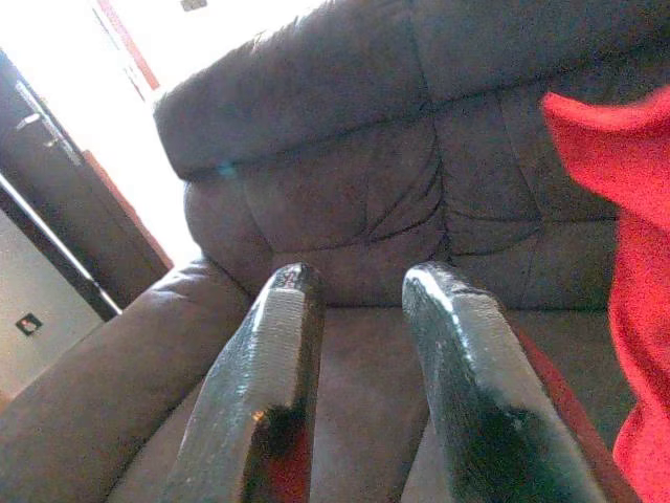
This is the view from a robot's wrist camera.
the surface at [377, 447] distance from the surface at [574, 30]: 52.6 centimeters
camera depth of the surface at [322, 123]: 69.1 centimeters
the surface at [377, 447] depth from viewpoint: 50.1 centimeters
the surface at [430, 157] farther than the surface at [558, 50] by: 13.9 centimeters
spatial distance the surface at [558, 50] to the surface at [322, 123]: 35.0 centimeters
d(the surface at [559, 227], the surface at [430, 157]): 20.1 centimeters
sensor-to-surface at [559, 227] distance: 54.6 centimeters
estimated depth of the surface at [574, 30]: 46.8 centimeters
